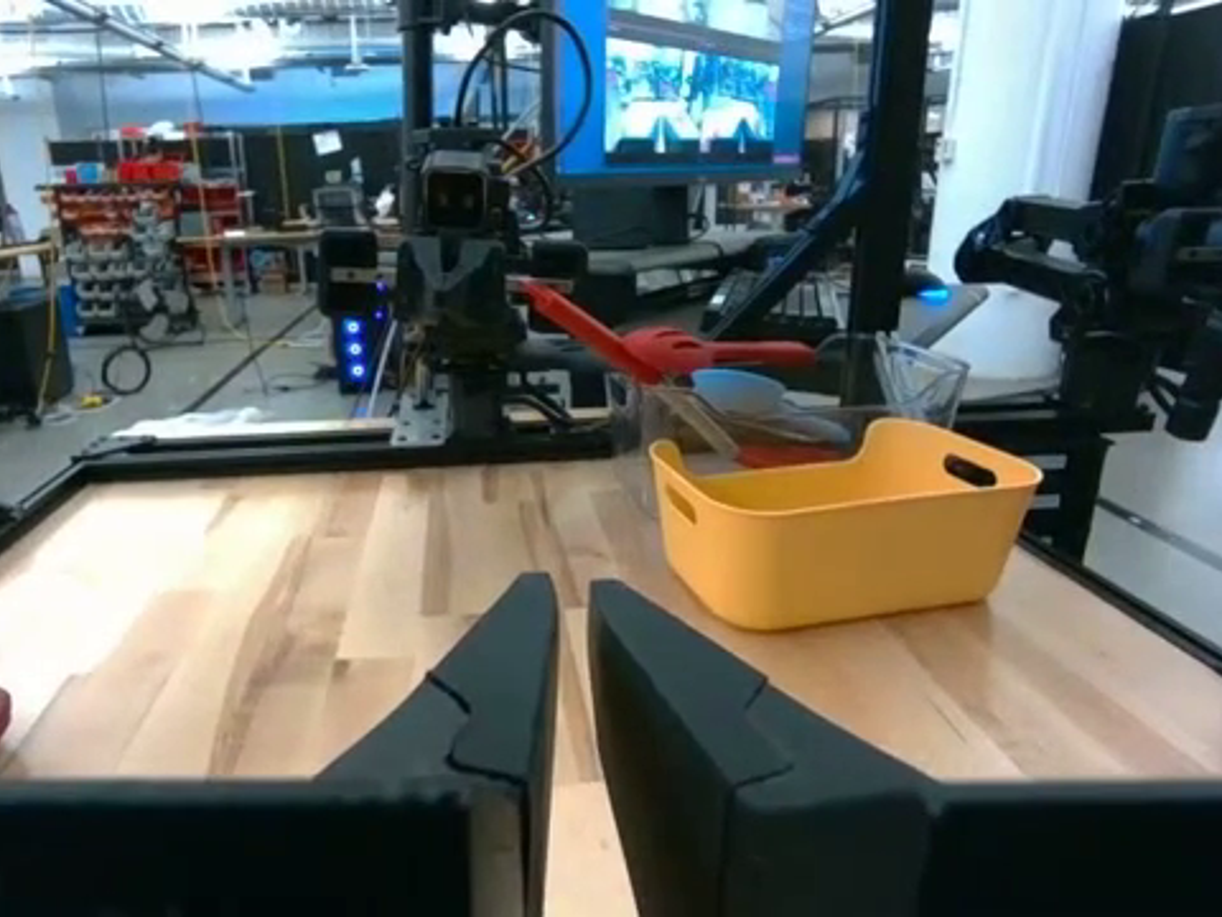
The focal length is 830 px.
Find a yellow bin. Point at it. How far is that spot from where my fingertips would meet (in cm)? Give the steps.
Where the fingertips would meet: at (572, 610), depth ~ 11.0 cm
Yellow bin: at (833, 533), depth ~ 45.1 cm
Forward = object depth - fingertip depth = 45.1 - 11.0 = 34.1 cm
Right of the fingertips ~ 17.5 cm
Down from the fingertips ~ 1.8 cm
Distance = sqrt(forward**2 + right**2 + down**2) = sqrt(34.1**2 + 17.5**2 + 1.8**2) = 38.4 cm
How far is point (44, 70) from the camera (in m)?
4.11
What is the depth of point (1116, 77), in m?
3.17
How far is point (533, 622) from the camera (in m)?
0.09
